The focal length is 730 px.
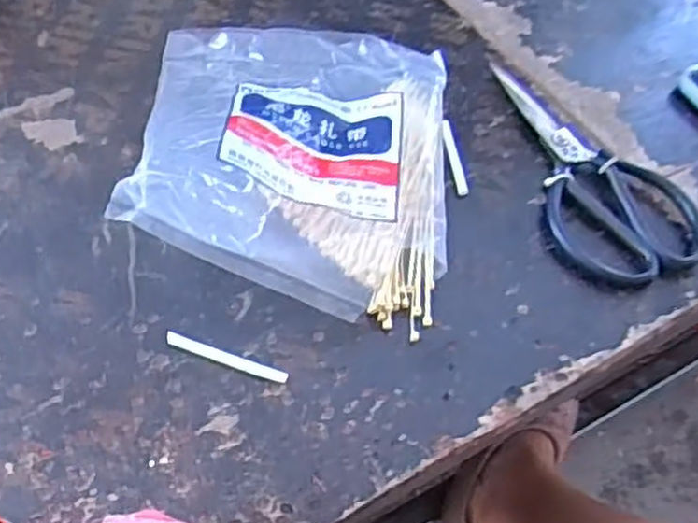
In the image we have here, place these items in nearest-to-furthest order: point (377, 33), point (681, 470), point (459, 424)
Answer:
point (459, 424), point (377, 33), point (681, 470)

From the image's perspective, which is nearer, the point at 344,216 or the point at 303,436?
the point at 303,436

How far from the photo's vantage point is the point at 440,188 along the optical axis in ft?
1.687

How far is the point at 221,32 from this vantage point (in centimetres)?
57.6

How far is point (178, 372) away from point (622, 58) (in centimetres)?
43.3

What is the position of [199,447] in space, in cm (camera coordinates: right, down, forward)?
(-8.2, 10.2, 38.1)

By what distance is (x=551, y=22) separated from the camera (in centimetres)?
65.0

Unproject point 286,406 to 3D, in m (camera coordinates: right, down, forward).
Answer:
(-0.037, 0.083, 0.406)

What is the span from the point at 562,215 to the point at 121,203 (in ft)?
0.955

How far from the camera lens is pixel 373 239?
0.473 m

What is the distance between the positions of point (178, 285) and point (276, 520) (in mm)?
158

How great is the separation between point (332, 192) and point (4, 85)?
0.258 m

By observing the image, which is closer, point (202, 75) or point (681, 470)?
point (202, 75)

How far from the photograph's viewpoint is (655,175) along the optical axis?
0.544 m

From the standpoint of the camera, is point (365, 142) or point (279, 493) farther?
point (365, 142)

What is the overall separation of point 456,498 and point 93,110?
1.764ft

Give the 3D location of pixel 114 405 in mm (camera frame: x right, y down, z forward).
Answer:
(-131, 80, 386)

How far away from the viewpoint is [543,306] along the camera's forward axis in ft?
1.556

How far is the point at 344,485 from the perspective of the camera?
384 mm

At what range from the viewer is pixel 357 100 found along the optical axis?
1.773 ft

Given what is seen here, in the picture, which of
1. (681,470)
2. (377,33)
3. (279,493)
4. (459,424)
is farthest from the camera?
(681,470)

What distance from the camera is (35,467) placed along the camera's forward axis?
35.8cm

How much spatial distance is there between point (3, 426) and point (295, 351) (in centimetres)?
17.1
